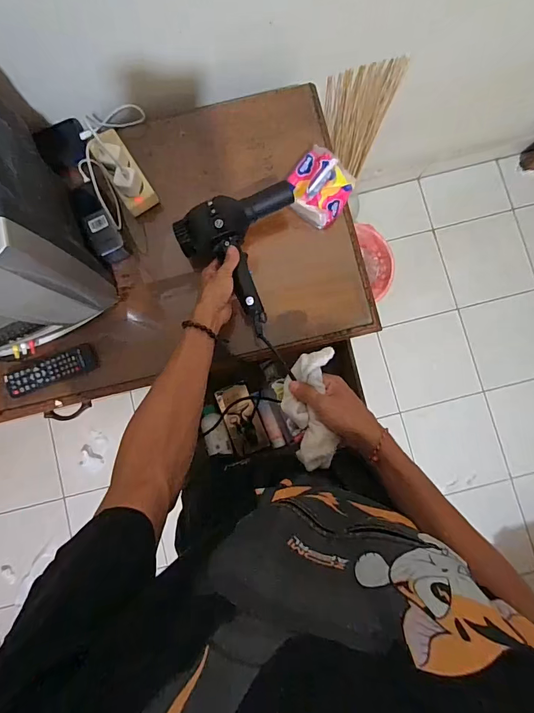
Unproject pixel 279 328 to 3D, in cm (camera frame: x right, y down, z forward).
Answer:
(2.0, -5.3, 68.5)

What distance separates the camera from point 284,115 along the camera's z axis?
26.73 inches

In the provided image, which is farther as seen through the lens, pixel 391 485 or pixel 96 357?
pixel 96 357

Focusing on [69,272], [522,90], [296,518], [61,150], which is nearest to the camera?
[296,518]

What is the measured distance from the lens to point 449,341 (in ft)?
4.696

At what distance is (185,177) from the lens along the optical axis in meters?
0.710

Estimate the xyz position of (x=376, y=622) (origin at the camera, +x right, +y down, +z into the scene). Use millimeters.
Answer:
(68, 167, 264)

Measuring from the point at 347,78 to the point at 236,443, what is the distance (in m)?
0.808

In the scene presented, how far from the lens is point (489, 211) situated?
1.510m

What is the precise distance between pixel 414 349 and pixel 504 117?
0.819 meters

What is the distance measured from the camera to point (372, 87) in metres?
0.851

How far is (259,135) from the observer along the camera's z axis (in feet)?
2.220

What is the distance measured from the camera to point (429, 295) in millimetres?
1454

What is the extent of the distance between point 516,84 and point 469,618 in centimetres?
150.5

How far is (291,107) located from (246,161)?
0.417 ft

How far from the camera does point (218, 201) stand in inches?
23.17

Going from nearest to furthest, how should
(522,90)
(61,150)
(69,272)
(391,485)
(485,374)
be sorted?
(391,485)
(69,272)
(61,150)
(522,90)
(485,374)

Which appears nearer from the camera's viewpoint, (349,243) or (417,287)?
(349,243)

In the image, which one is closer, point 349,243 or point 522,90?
point 349,243

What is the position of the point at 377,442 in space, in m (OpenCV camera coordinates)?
(0.128, 0.099, 0.475)

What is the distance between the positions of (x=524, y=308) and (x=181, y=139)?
141.3cm

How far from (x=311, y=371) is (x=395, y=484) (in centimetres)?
16.6

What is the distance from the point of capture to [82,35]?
2.083 ft
